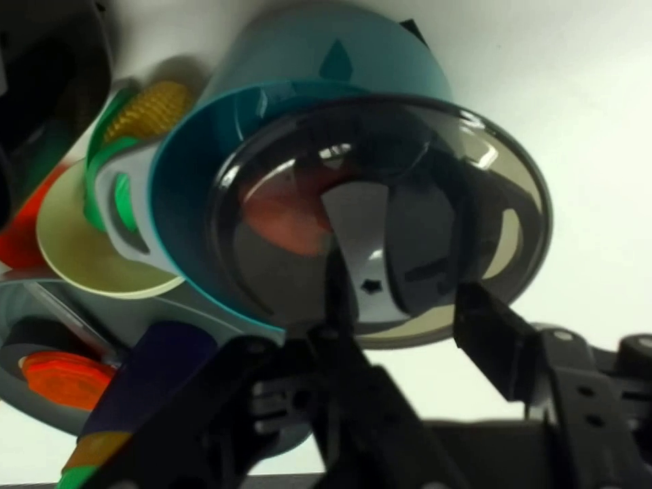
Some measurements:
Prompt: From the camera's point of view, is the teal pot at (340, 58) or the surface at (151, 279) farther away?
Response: the surface at (151, 279)

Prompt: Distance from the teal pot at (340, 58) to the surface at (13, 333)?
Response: 30.4 centimeters

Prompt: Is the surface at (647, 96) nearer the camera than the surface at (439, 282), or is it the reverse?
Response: the surface at (439, 282)

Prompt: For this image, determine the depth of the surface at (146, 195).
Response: 15.9 centimeters

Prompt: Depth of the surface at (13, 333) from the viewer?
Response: 32.9 centimeters

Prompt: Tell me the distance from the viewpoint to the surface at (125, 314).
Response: 31.9 centimeters

